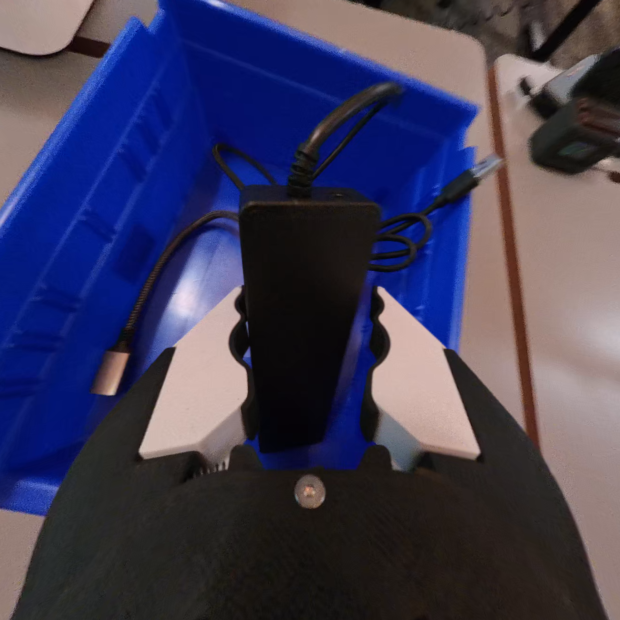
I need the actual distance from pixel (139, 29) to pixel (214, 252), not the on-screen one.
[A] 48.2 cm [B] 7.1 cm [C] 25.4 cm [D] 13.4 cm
D
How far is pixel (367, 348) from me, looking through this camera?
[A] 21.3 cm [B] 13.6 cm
A
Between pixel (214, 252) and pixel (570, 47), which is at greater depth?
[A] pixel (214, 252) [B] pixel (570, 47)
B
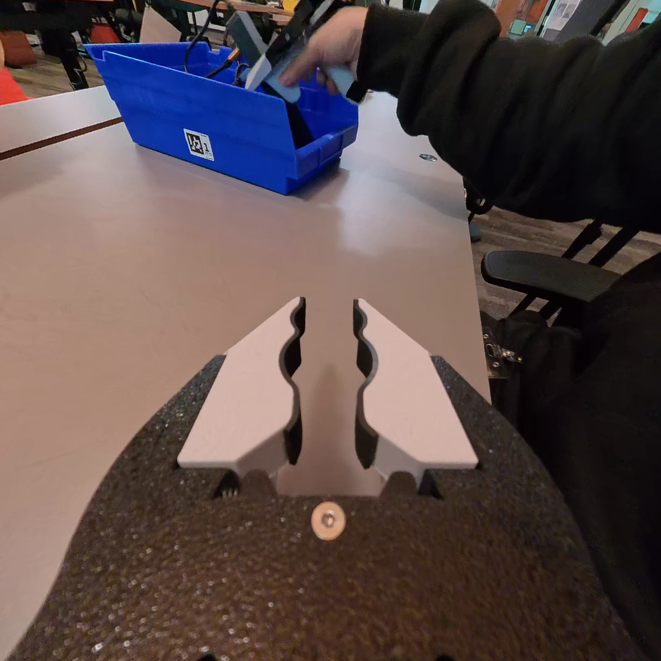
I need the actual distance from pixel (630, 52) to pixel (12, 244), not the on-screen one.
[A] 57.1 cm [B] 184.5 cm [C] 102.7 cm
A
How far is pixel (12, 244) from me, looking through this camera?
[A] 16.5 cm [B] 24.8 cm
B
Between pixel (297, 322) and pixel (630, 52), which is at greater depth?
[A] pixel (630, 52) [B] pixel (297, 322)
A
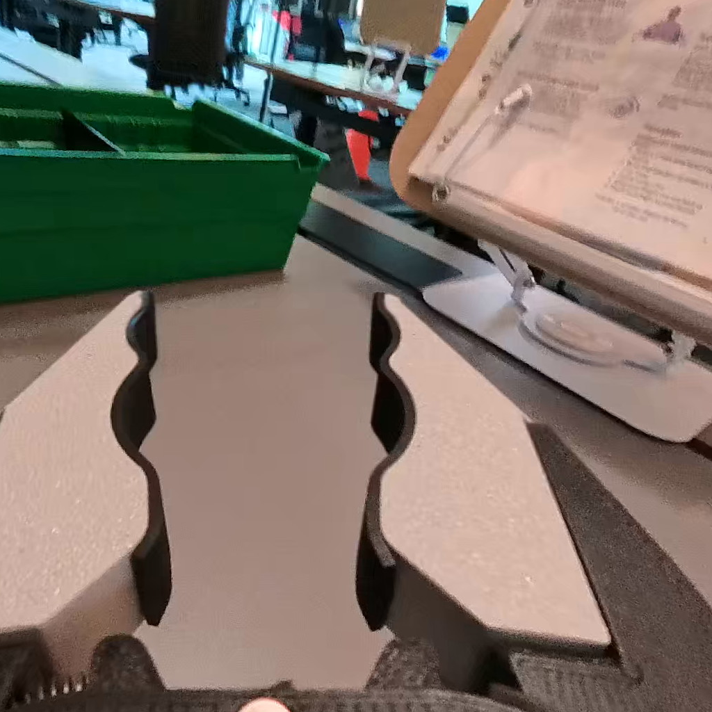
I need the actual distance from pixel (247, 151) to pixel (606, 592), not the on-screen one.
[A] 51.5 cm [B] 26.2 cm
A
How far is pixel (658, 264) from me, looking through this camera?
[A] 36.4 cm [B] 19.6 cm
A
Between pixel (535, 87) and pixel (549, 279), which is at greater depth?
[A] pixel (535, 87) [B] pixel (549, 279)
B
